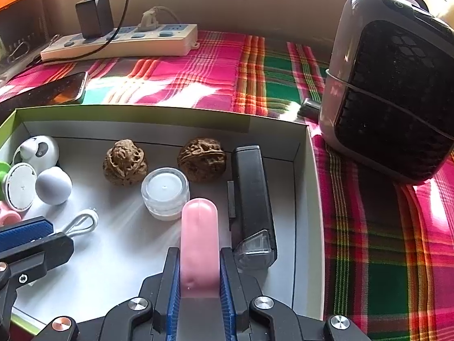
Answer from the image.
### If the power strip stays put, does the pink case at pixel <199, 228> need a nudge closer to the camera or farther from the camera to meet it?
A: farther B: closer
A

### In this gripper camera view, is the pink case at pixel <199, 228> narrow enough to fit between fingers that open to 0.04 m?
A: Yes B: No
A

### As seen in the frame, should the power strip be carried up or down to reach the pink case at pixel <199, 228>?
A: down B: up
A

